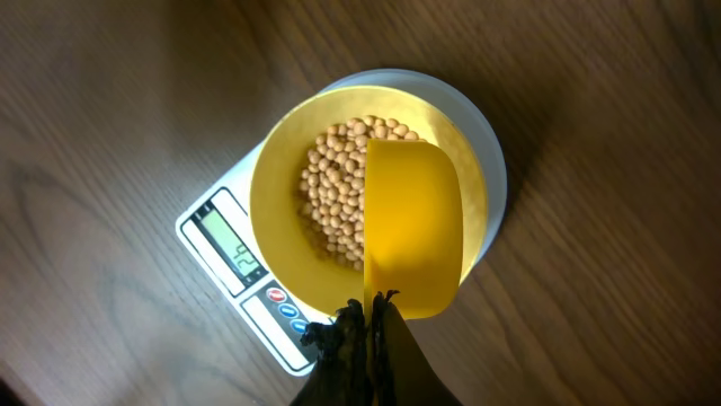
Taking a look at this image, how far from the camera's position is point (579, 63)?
0.23 meters

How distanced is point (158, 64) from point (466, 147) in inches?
9.24

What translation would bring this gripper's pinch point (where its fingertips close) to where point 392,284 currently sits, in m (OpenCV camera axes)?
(0.011, -0.009, 0.020)

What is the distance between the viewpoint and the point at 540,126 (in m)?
0.24

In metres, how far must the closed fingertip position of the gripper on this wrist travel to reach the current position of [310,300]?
0.10

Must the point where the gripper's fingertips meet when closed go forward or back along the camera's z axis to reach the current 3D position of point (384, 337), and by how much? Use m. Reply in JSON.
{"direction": "back", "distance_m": 0.021}

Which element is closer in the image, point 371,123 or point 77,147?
point 371,123

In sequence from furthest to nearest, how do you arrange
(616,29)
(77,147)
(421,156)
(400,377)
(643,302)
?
(77,147)
(643,302)
(616,29)
(421,156)
(400,377)

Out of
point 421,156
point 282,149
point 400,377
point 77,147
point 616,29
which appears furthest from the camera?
point 77,147

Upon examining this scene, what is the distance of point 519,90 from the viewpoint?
23.7cm

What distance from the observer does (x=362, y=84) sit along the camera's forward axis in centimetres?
20.6

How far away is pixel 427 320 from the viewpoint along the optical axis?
271 mm

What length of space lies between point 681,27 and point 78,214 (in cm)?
44.8

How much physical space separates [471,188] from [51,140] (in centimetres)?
32.5

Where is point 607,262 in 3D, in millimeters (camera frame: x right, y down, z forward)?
(171, 42, 247)

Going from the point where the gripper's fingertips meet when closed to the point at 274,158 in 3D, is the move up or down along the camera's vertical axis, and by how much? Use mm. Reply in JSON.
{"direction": "up", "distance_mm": 57}

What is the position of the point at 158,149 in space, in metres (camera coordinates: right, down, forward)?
(-0.152, -0.039, 0.279)

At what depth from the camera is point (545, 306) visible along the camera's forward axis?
0.26m

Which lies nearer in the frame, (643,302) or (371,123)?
(371,123)

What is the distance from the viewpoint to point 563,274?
0.828ft

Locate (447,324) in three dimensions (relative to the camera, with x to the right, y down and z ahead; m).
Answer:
(0.067, 0.091, 0.270)

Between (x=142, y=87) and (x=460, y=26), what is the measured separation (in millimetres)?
233

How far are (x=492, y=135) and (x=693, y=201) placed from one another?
14.2cm

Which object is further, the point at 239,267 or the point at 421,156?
the point at 239,267

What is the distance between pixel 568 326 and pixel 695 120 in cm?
15.6

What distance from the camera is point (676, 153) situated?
23.1 cm

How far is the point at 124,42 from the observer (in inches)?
10.58
